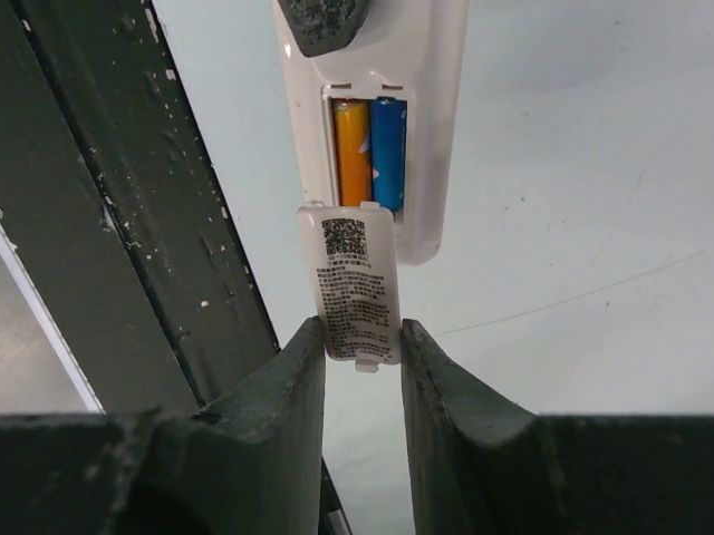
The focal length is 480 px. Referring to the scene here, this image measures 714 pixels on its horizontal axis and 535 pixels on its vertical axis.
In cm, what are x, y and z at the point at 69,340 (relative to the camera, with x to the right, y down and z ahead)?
(-17.3, 4.4, 29.0)

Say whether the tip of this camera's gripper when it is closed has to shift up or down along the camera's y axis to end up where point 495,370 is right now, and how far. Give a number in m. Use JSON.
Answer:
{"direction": "down", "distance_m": 0.052}

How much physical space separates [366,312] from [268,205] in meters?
0.160

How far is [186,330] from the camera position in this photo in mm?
296

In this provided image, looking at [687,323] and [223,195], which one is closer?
[223,195]

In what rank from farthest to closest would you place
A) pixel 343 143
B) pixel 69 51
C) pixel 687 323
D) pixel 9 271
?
pixel 687 323
pixel 9 271
pixel 69 51
pixel 343 143

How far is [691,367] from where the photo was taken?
33.4cm

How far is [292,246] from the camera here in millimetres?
286

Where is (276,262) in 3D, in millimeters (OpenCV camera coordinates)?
(-48, -3, 288)

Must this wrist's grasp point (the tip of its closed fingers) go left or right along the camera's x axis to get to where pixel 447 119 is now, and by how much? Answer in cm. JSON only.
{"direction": "right", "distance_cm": 2.3}

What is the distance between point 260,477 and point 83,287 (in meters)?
0.272

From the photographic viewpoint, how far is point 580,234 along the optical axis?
0.969 ft

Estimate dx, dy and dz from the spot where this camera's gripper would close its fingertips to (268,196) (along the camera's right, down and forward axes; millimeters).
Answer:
(-53, -58, 126)

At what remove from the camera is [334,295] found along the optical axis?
13.1 cm

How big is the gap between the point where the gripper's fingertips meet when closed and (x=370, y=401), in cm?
19.0

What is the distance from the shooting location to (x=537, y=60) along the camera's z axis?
0.260 meters

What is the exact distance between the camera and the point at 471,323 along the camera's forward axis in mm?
311

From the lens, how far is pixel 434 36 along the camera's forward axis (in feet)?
0.374

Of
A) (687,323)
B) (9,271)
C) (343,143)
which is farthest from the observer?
(687,323)

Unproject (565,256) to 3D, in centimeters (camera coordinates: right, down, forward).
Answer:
(13.1, -0.7, 30.0)

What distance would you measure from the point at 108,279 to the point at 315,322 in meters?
0.198

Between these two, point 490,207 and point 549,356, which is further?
point 549,356

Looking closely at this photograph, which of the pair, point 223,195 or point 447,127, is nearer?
point 447,127

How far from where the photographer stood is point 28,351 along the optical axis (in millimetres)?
294

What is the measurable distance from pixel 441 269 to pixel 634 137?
0.137m

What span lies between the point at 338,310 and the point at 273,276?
163mm

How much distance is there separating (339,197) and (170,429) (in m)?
0.117
